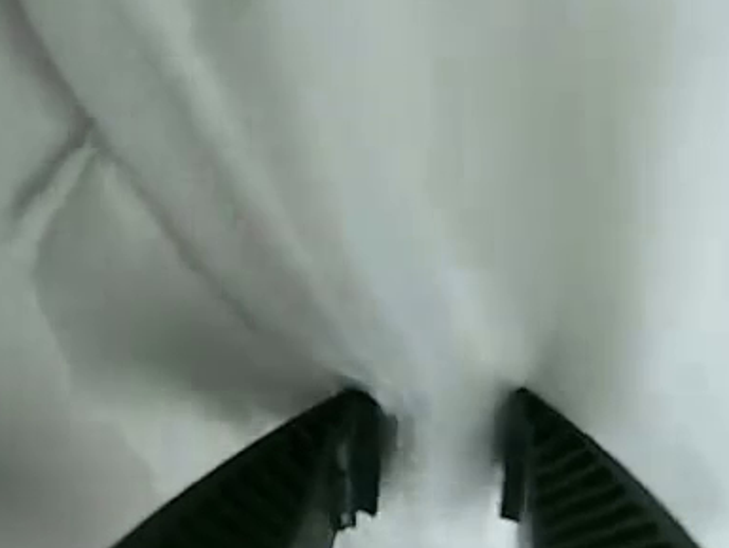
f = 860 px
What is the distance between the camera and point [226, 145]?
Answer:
11.5 cm
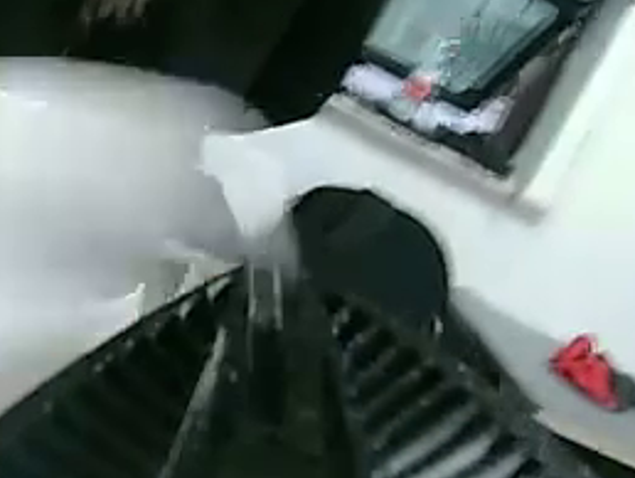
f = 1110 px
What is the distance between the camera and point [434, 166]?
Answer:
246.9 cm
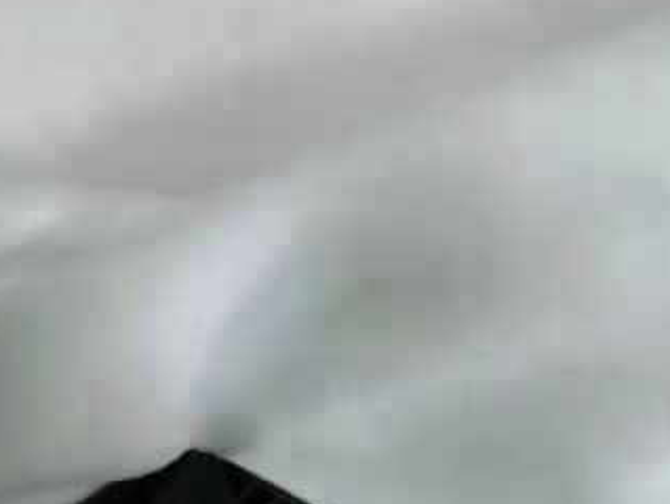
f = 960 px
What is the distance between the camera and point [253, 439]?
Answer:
12.7 cm
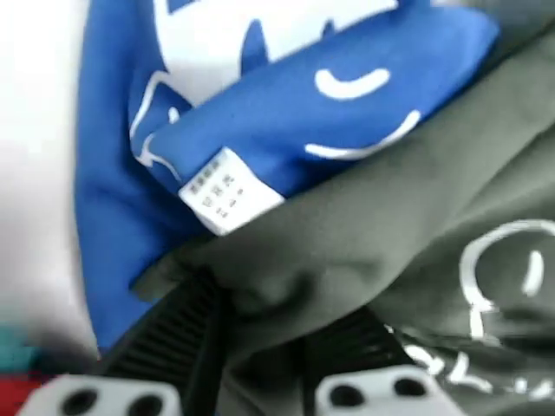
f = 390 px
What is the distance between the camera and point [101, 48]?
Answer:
9.5 cm
